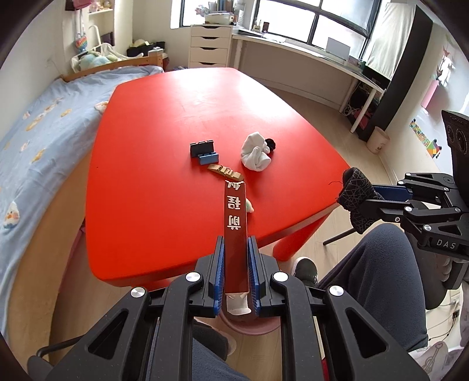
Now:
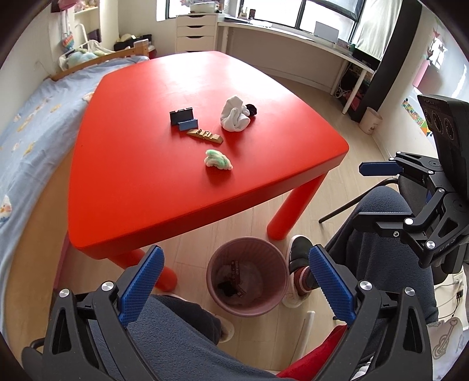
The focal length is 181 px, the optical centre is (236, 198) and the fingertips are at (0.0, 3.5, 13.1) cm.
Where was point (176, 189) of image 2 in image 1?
[199, 229]
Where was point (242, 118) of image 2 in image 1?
[263, 158]
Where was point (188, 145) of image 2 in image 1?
[208, 181]
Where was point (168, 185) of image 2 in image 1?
[191, 224]
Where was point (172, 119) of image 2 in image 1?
[192, 150]
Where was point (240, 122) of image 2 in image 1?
[261, 162]
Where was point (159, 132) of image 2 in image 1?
[179, 162]
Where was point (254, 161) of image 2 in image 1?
[274, 203]
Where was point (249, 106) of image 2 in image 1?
[268, 142]
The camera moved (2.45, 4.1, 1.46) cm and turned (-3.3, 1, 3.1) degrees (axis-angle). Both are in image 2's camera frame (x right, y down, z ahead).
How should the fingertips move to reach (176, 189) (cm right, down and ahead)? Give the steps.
Same point in image 1: (199, 229)
Lens distortion: too large to triangulate
Estimated depth ≈ 21.0 cm
Right of the camera ≈ -7.3 cm
Down from the camera ≈ -1.1 cm
From the fingertips = (right, down, depth) - fingertips = (-7.3, -1.1, 21.0) - (0.0, 3.5, 13.1) = (-7.3, -4.6, 7.9) cm
Between the fingers? no
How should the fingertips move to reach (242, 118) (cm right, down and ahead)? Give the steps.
Same point in image 1: (263, 158)
Lens distortion: too large to triangulate
Estimated depth ≈ 24.9 cm
Right of the camera ≈ 0.8 cm
Down from the camera ≈ -11.9 cm
From the fingertips = (right, down, depth) - fingertips = (0.8, -11.9, 24.9) - (0.0, 3.5, 13.1) = (0.8, -15.4, 11.8) cm
Between the fingers? no
